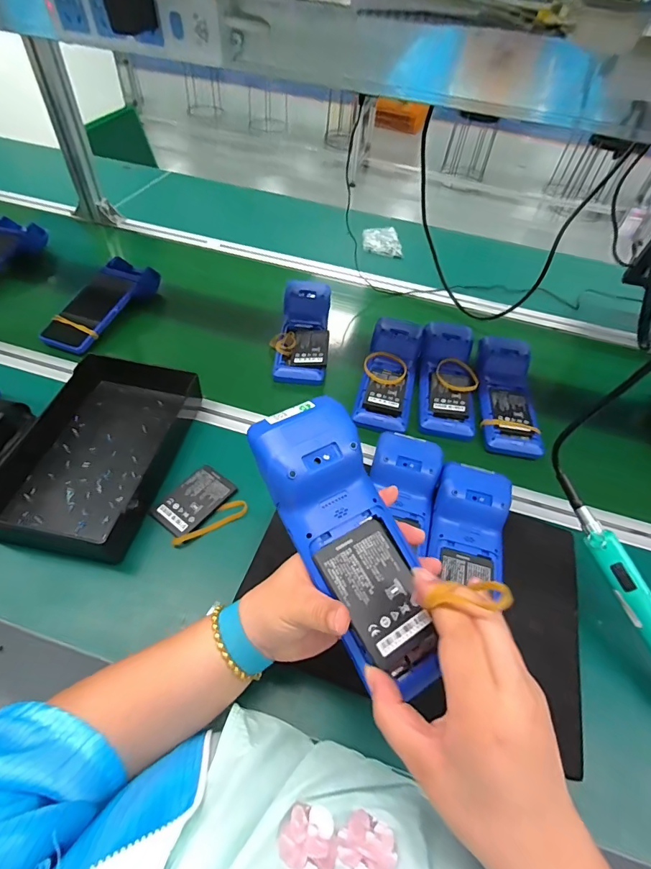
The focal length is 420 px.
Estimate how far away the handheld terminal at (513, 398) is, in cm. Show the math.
Endpoints: (498, 337), (515, 457)
True size ~ 18.6 cm
Size in the image = sqrt((515 - 498)**2 + (457 - 337)**2) = 121 px
Depth = focal length * true size / size in the image = 420 * 18.6 / 121 = 64.6 cm
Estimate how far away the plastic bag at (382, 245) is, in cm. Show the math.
Endpoints: (361, 243), (401, 243)
True size ~ 9.1 cm
Size in the image = 401 - 361 = 40 px
Depth = focal length * true size / size in the image = 420 * 9.1 / 40 = 95.5 cm
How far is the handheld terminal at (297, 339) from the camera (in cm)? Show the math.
Endpoints: (305, 280), (297, 384)
True size ~ 17.5 cm
Size in the image = sqrt((305 - 297)**2 + (384 - 280)**2) = 104 px
Depth = focal length * true size / size in the image = 420 * 17.5 / 104 = 70.7 cm
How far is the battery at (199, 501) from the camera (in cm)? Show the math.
Endpoints: (165, 528), (222, 476)
True size ~ 9.3 cm
Size in the image = sqrt((222 - 165)**2 + (528 - 476)**2) = 77 px
Depth = focal length * true size / size in the image = 420 * 9.3 / 77 = 50.7 cm
